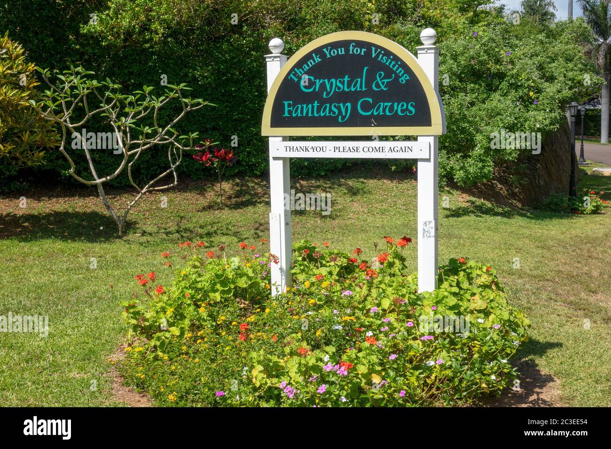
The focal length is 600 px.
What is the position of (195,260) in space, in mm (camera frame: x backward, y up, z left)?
(-6445, -394, 1192)

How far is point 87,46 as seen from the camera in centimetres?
1216

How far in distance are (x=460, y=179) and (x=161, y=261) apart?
23.1 ft

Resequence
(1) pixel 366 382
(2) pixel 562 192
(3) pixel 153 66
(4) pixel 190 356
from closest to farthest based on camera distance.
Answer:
1. (1) pixel 366 382
2. (4) pixel 190 356
3. (3) pixel 153 66
4. (2) pixel 562 192

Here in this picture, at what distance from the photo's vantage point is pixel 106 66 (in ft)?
40.1

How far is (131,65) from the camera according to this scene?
490 inches

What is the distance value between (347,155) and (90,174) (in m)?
8.45

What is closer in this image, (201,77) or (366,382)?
(366,382)

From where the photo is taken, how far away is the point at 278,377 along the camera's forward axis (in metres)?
4.36

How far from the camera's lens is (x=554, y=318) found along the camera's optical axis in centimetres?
686

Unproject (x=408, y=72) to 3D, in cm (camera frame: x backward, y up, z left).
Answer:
(-533, 136, -92)

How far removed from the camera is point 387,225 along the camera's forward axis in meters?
11.5

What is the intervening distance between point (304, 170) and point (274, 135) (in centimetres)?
786

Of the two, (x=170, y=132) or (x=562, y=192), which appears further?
(x=562, y=192)

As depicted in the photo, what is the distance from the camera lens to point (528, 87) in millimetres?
13727

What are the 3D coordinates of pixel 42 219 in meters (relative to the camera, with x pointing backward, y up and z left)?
(-10.83, 0.09, 4.79)

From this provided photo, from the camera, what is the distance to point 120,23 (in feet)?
40.0

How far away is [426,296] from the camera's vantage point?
510 centimetres

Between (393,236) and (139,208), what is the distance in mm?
4970

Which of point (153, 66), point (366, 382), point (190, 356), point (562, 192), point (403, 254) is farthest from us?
point (562, 192)

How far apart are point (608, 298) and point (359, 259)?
3.37 meters

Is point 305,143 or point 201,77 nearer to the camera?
point 305,143

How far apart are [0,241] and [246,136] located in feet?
18.9
